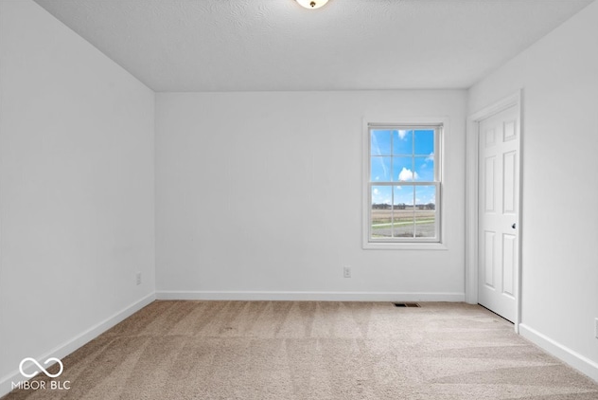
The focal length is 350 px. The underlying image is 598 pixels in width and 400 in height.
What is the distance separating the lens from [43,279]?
2.52 meters

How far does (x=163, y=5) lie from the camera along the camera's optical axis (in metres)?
2.47

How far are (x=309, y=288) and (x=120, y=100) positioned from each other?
9.91ft

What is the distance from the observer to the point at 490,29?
282 centimetres

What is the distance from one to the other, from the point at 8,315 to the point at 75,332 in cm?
75

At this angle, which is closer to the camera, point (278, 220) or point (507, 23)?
point (507, 23)

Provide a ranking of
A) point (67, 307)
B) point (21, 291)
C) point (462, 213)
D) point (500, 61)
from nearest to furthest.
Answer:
point (21, 291), point (67, 307), point (500, 61), point (462, 213)

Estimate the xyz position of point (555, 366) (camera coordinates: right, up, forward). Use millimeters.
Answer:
(1921, -1242, 2616)

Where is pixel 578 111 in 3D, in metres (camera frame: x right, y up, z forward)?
(2.06, 0.65, 2.59)

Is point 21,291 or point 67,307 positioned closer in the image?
point 21,291

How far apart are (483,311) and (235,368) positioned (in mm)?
2890

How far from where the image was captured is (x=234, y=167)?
4430mm

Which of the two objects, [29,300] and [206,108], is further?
[206,108]

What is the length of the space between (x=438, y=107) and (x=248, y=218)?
9.00ft

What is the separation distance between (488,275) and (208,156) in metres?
3.64

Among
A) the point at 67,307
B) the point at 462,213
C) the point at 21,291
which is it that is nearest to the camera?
the point at 21,291

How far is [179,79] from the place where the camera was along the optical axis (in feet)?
13.0

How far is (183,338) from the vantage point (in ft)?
10.3

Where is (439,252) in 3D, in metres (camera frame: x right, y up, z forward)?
(1.75, -0.65, 4.35)

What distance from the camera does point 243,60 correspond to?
345 cm

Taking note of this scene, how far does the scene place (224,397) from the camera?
218cm

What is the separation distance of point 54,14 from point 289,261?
3269 millimetres

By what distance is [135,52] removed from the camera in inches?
129
